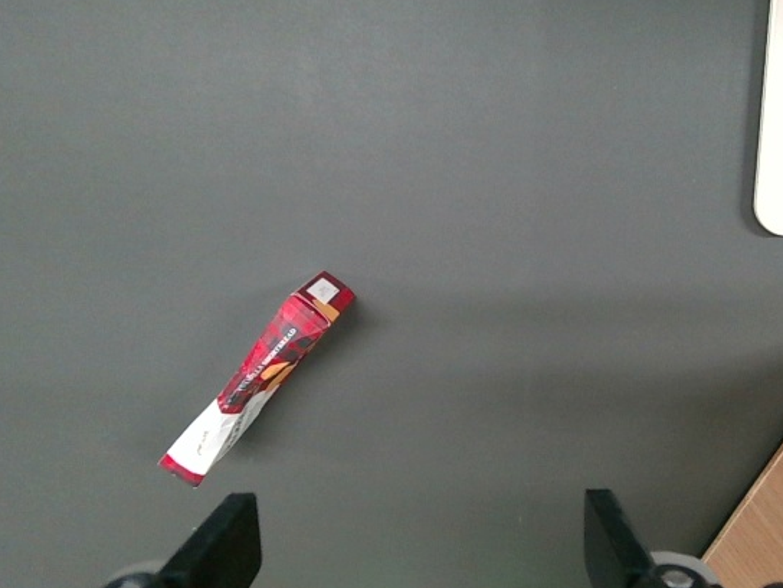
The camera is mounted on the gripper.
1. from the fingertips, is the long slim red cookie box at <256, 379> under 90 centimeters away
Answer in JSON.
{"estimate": true}
